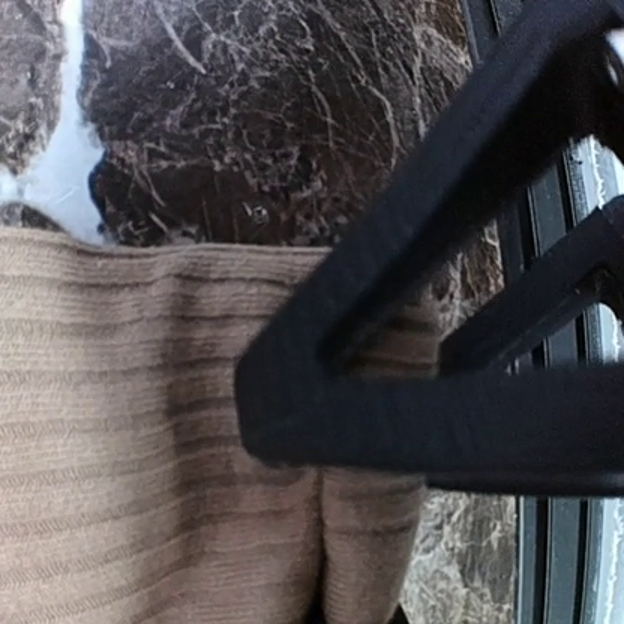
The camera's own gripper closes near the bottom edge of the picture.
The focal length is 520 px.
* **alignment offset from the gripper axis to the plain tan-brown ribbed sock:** Left 0.041 m, up 0.028 m.
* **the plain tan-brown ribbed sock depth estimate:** 0.069 m.
